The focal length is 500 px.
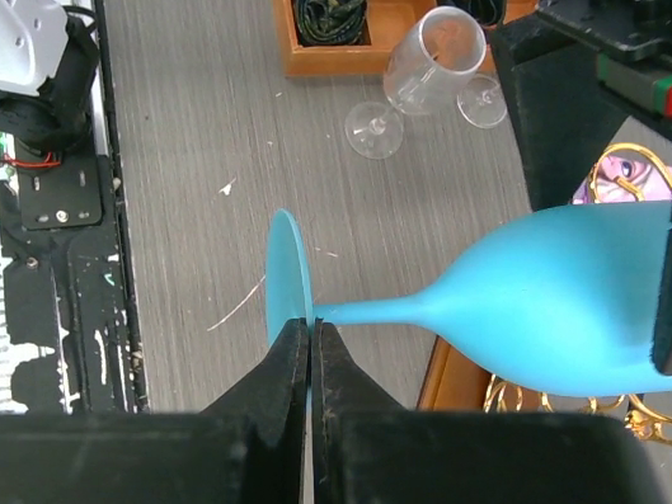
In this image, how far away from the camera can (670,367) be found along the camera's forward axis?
147 mm

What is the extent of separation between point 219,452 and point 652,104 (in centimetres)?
12.5

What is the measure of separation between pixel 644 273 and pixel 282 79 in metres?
0.452

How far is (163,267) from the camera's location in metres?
0.479

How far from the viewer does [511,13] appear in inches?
25.42

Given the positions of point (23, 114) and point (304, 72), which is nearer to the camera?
point (23, 114)

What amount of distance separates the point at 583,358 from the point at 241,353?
1.197 feet

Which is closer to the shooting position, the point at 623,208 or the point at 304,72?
the point at 623,208

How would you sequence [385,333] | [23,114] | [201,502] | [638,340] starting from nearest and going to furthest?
1. [201,502]
2. [638,340]
3. [23,114]
4. [385,333]

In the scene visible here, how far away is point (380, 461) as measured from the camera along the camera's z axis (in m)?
0.033

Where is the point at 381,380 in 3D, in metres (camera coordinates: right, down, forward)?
(0.048, 0.135, 0.521)

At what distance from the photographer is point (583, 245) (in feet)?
0.597

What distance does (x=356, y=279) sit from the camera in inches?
20.96

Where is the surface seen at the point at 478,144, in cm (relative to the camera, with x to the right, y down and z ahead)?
(16.9, -12.8, 60.5)

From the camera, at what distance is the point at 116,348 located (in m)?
0.454

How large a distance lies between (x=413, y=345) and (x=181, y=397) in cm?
24.5

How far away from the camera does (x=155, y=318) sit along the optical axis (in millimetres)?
468
